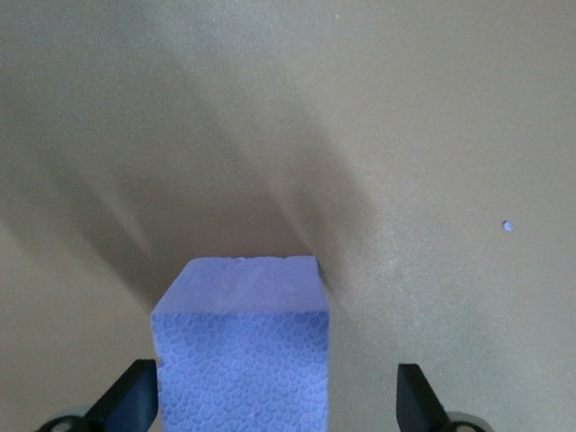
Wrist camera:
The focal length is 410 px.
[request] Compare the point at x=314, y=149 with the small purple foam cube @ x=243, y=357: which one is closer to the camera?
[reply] Of the point at x=314, y=149 and the small purple foam cube @ x=243, y=357, the lower depth value goes to the small purple foam cube @ x=243, y=357.
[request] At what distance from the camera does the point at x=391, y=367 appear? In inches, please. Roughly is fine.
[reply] The range from the camera to the point at x=391, y=367 is 8 in.
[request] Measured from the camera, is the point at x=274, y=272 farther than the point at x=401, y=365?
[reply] yes
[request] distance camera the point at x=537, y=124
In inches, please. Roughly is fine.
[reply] In camera coordinates, the point at x=537, y=124 has a depth of 7 in.
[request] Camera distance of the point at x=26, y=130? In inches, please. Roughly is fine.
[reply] Relative to the camera, the point at x=26, y=130 sits at a depth of 7 in.
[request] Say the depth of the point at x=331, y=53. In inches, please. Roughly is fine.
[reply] Measured from the camera, the point at x=331, y=53 is 7 in away.
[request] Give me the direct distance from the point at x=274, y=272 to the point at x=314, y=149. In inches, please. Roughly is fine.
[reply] Measured in 3D, the distance from the point at x=274, y=272 to the point at x=314, y=149 is 2 in.
